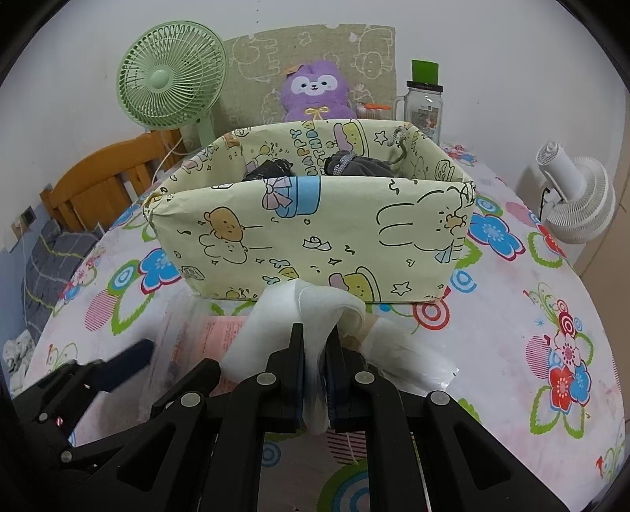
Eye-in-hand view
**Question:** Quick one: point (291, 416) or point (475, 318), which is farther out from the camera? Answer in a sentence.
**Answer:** Point (475, 318) lies farther out.

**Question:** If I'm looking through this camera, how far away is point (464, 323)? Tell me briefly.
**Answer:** 15cm, roughly.

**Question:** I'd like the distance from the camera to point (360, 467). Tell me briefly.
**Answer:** About 10cm from the camera.

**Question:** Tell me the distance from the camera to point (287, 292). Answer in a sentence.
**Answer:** I'd estimate 14cm.

